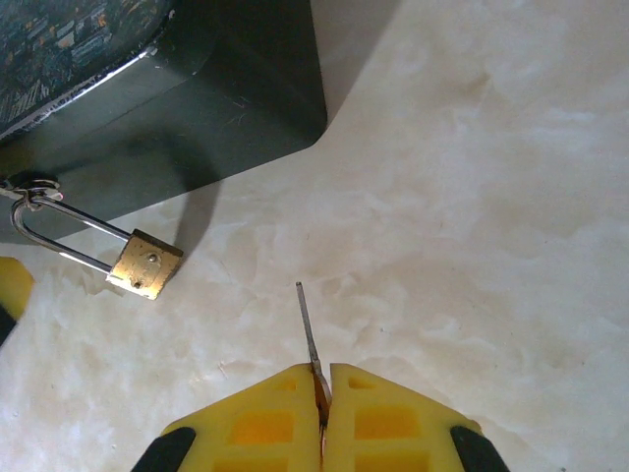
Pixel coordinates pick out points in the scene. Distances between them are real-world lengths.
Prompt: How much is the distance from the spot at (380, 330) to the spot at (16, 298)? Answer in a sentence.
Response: The spot at (16, 298) lies at a distance from the spot at (380, 330) of about 0.157 metres.

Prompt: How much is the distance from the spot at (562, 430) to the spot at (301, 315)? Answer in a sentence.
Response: The spot at (301, 315) lies at a distance from the spot at (562, 430) of about 0.097 metres.

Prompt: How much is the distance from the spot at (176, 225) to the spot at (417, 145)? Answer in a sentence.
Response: The spot at (417, 145) lies at a distance from the spot at (176, 225) of about 0.130 metres.

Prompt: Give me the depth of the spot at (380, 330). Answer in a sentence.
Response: Seen from the camera, the spot at (380, 330) lies at a depth of 0.145 metres.

